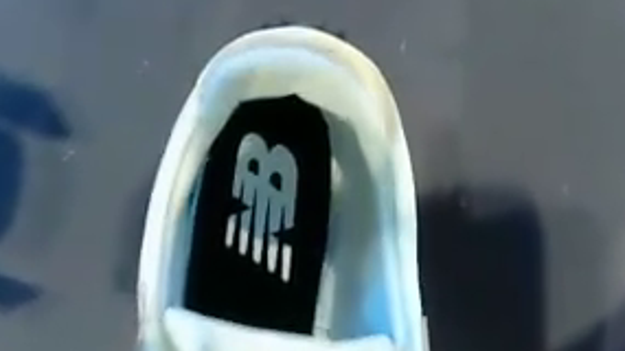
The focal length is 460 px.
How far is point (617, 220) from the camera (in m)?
0.22
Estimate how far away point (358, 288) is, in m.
0.17
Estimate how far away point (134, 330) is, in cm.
23.0
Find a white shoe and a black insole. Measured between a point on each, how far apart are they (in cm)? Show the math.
White shoe: at (279, 253), depth: about 18.7 cm
Black insole: at (264, 187), depth: about 18.1 cm
Offset across the image: about 2.7 cm
Depth offset = 18.7 - 18.1 = 0.6 cm
Straight-line distance = sqrt(offset across the image^2 + depth offset^2) = sqrt(2.7^2 + 0.6^2) = 2.8 cm
